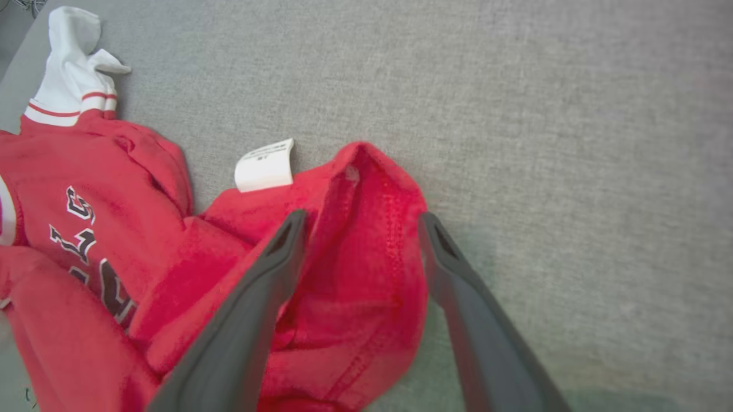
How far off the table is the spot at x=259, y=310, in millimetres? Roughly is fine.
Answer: 52
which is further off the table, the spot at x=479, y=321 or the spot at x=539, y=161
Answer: spot at x=479, y=321
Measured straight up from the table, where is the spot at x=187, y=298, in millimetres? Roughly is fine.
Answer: 15
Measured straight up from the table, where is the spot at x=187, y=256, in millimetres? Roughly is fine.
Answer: 18
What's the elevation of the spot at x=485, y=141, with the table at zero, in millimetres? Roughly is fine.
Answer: 0
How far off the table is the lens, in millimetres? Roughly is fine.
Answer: 113
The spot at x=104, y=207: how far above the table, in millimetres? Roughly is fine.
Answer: 16
